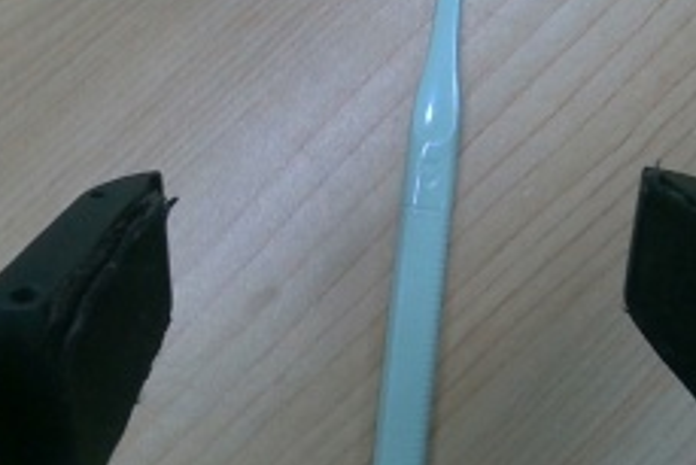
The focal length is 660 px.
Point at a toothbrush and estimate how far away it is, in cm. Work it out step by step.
Position in the image: (423, 220)
Edges: (405, 171), (454, 176)
Span in the image = sqrt((454 - 405)**2 + (176 - 171)**2) = 49 px
True span ~ 1.2 cm
Depth = focal length * true span / span in the image = 660 * 1.2 / 49 = 16.2 cm
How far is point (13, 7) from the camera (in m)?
0.189
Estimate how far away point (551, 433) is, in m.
0.160
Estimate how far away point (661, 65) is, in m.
0.162
